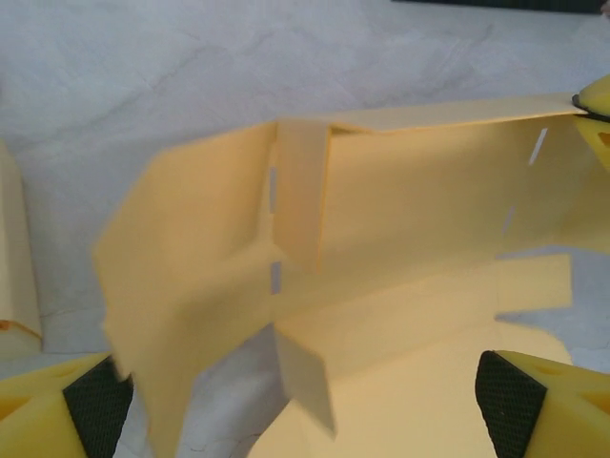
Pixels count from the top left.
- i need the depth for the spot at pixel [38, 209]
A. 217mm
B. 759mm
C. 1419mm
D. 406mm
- A. 217mm
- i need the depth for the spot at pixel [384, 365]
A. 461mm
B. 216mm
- B. 216mm
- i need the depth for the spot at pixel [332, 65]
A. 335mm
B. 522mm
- A. 335mm
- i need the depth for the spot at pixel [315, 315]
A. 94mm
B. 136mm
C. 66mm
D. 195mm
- D. 195mm
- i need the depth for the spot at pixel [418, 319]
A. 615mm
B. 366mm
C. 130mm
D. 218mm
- D. 218mm
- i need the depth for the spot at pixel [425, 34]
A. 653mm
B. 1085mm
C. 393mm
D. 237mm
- C. 393mm
